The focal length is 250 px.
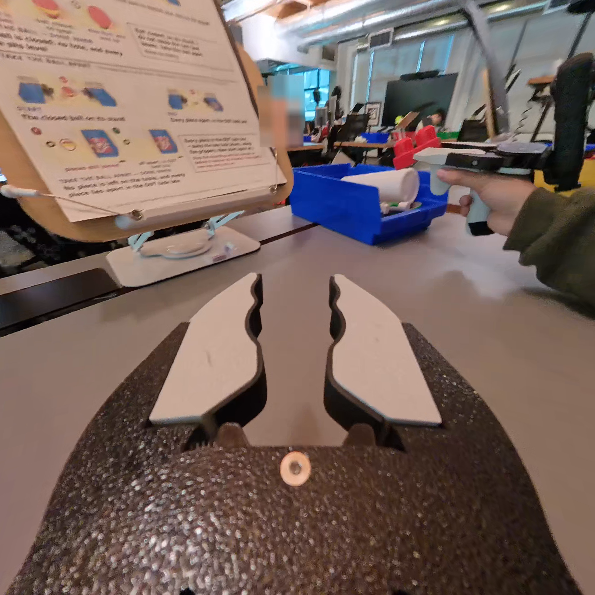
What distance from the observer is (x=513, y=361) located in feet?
0.75

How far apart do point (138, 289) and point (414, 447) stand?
1.230 ft

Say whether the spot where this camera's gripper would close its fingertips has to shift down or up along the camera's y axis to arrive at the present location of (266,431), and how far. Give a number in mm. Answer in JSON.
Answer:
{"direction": "down", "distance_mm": 106}

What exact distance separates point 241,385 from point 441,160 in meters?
0.40

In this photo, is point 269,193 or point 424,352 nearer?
point 424,352

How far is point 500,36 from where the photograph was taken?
4.84m

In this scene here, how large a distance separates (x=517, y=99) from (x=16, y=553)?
7.26 meters

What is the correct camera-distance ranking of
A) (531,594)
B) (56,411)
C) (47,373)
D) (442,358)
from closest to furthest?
(531,594), (442,358), (56,411), (47,373)

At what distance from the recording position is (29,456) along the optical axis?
0.17m

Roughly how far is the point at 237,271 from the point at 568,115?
1.380 ft

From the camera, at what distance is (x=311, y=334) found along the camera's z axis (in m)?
0.26

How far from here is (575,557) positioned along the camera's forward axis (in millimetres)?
123

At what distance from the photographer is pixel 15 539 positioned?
13.1cm

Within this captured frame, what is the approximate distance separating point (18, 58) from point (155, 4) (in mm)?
180

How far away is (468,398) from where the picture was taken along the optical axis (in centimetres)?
6.6

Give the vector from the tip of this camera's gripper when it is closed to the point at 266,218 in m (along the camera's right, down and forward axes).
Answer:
(-0.075, -0.181, 0.461)

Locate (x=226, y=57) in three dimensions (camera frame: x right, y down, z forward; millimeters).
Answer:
(-101, -342, 356)

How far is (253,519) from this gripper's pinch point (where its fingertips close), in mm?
112

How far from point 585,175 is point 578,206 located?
45.5 centimetres

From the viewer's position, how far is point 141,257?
41.3cm

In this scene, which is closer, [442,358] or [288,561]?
[288,561]

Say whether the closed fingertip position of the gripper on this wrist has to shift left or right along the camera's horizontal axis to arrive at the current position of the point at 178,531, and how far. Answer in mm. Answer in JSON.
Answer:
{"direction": "left", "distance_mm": 19}

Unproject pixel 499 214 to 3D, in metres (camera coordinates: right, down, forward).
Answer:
(0.268, -0.110, 0.331)

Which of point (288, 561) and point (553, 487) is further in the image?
point (553, 487)

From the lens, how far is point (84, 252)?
174.0cm

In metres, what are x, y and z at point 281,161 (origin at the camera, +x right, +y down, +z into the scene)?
(-0.026, -0.222, 0.408)

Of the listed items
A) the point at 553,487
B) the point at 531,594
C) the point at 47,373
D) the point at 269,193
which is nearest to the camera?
the point at 531,594
